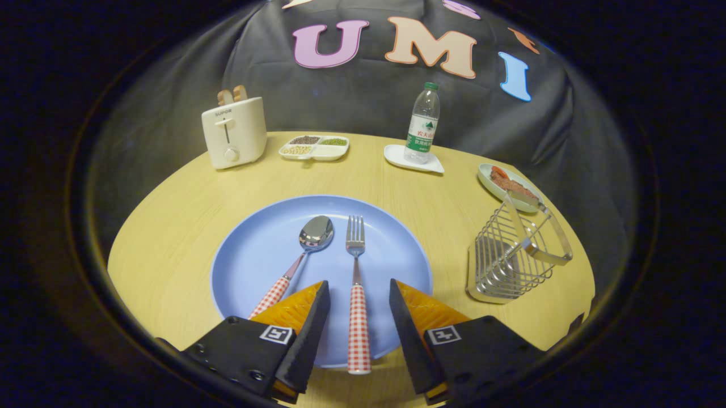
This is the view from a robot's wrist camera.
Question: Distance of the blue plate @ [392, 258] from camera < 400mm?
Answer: yes

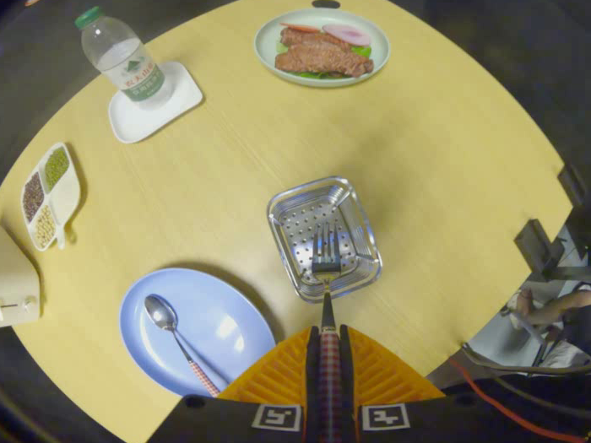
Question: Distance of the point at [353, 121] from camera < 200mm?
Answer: no

